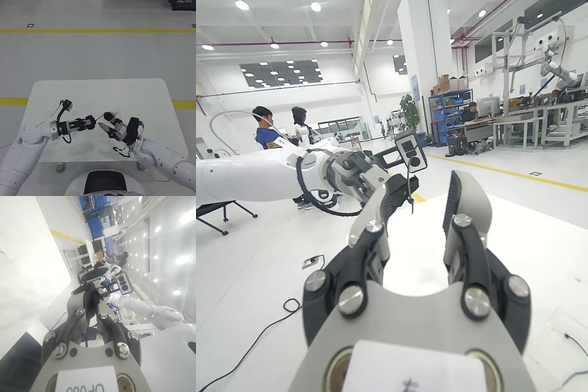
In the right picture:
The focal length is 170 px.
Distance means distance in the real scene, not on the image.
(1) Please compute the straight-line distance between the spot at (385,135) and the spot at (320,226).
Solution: 535 cm
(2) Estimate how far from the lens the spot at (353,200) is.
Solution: 279 cm
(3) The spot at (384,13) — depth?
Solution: 470 cm
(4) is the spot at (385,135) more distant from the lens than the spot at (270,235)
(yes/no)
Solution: yes
